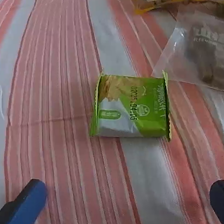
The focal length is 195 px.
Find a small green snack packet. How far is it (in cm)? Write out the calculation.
Pixel: (132, 107)
Edges: (93, 104), (169, 108)
Apparent span = sqrt((169 - 93)**2 + (108 - 104)**2) = 76 px
Real span ~ 5.2 cm
Depth = focal length * real span / apparent span = 195 * 5.2 / 76 = 13.3 cm
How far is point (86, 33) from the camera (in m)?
0.19
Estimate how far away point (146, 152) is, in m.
0.13
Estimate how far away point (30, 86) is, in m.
0.15
